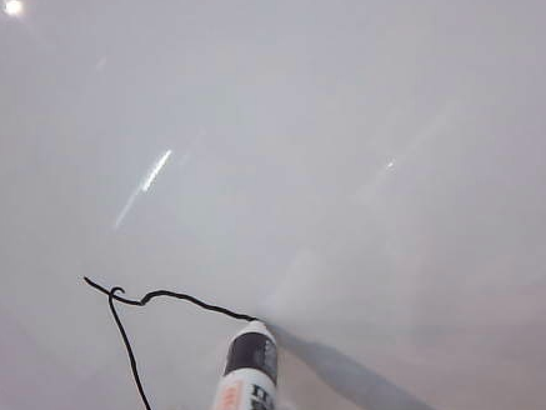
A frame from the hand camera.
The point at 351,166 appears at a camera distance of 16.2 centimeters.
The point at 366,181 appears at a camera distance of 16.2 centimeters.
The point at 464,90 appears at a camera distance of 14.0 centimeters.
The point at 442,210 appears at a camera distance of 15.4 centimeters.
